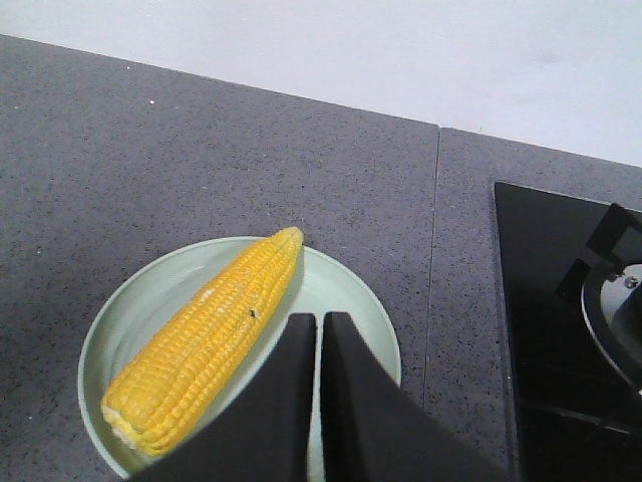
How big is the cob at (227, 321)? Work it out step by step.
Real span ~ 17.4 cm
Endpoints: (121, 438), (302, 239)
Span in the image = sqrt((302 - 121)**2 + (438 - 239)**2) = 269 px
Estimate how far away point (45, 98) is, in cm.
54.8
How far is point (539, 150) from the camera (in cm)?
58.7
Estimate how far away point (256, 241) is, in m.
0.357
